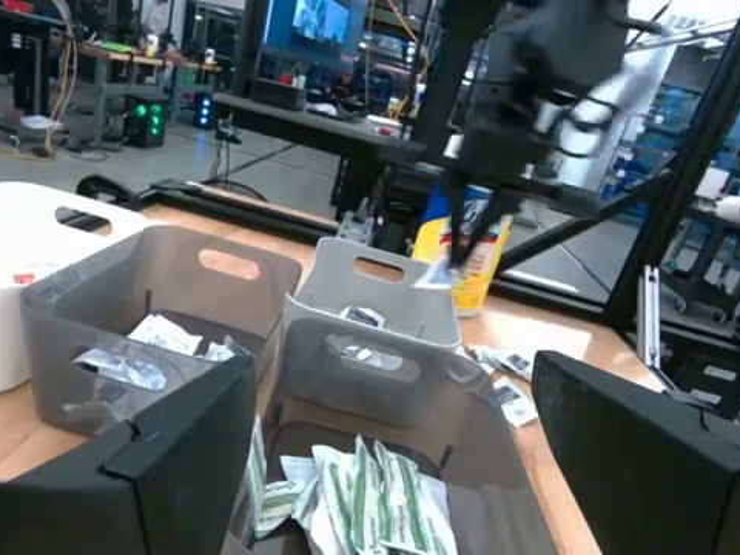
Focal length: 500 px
### I want to know how far pixel x=179, y=370 is from the camera.
(A) 20.5 inches (B) 37.1 inches (C) 11.3 inches (D) 67.1 inches
(C) 11.3 inches

### How far into the scene is pixel x=341, y=26, counting from the camera?
(A) 53.6 inches (B) 144.5 inches (C) 88.0 inches
(A) 53.6 inches

### depth of pixel x=561, y=84
(A) 6.1 inches (B) 13.2 inches
(B) 13.2 inches

### How long would a straight line from pixel x=341, y=26 to pixel x=179, y=370 be?
(A) 51.4 inches (B) 36.1 inches
(A) 51.4 inches

### Which is nearer to the camera, would you say: pixel x=264, y=270 or pixel x=420, y=230?
(A) pixel x=420, y=230 (B) pixel x=264, y=270
(B) pixel x=264, y=270

### Find the depth of pixel x=264, y=526.
(A) 16.0 inches (B) 23.4 inches (C) 11.0 inches
(C) 11.0 inches

### Please report the distance between the lens and pixel x=151, y=50.
(A) 144.7 inches (B) 14.5 inches (C) 67.2 inches (D) 31.2 inches
(A) 144.7 inches

### how far apart pixel x=561, y=84 and pixel x=264, y=270
(A) 11.5 inches (B) 5.5 inches
(A) 11.5 inches

